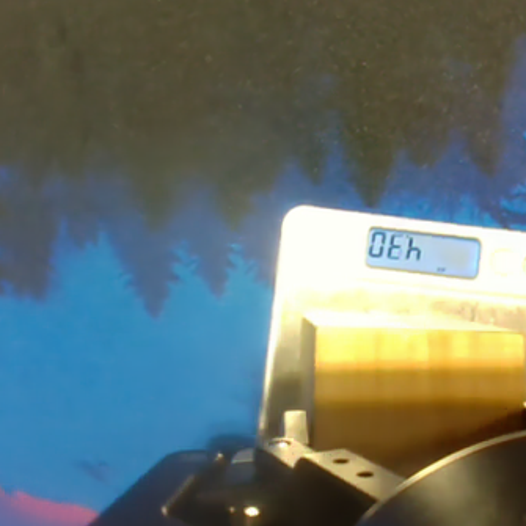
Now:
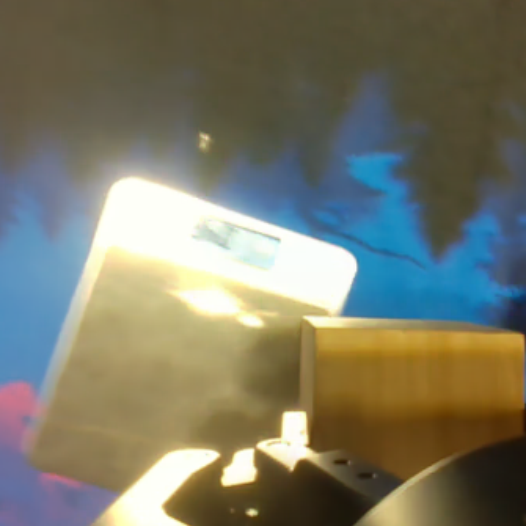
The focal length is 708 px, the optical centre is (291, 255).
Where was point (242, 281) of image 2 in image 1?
[441, 295]
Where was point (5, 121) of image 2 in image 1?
[144, 172]
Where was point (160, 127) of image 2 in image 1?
[311, 144]
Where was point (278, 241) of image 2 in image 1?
[476, 241]
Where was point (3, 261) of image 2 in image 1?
[170, 325]
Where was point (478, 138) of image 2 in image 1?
out of view
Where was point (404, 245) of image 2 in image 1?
out of view
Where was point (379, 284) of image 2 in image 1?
out of view
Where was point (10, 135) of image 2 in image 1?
[152, 186]
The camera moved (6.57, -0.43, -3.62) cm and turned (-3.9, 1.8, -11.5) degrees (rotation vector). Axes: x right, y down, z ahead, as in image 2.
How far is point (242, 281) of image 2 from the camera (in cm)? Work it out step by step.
Same point in image 1: (441, 295)
Lens distortion: small
Without the rotation = (441, 295) rotated by (3.9, -1.8, 11.5) degrees = (412, 274)
Disparity in x = 412 - 242 = 170 px
Pixels from centre = 412 - 291 = 121 px
Depth = (focal length × move right - pixels from centre × move ahead) / disparity = (708 × 6.57 - 121 × (-3.62)) / 170 = (4651.56 - (-438.02)) / 170 = 5089.58 / 170 = 29.9 cm
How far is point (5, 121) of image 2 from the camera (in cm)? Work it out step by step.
Same point in image 1: (144, 172)
Lens distortion: small
Without the rotation = (144, 172) rotated by (3.9, -1.8, 11.5) degrees = (144, 92)
Disparity in x = 144 - 5 = 139 px
Pixels from centre = 144 - 291 = -147 px
Depth = (focal length × move right - pixels from centre × move ahead) / disparity = (708 × 6.57 - (-147) × (-3.62)) / 139 = (4651.56 - 532.14) / 139 = 4119.42 / 139 = 29.6 cm
